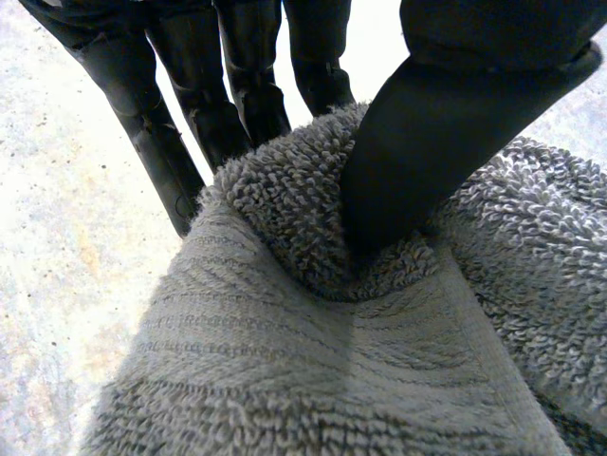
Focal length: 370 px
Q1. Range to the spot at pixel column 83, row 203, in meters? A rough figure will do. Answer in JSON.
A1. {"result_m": 0.68}

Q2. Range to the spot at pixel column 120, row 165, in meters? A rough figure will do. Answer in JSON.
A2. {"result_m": 0.71}

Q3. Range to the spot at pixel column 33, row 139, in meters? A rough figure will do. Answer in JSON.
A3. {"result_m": 0.69}

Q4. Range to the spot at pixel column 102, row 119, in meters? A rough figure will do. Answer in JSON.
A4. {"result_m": 0.72}

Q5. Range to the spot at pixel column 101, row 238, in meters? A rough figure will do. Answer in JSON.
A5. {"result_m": 0.67}

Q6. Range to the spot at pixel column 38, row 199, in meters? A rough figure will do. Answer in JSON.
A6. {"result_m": 0.67}

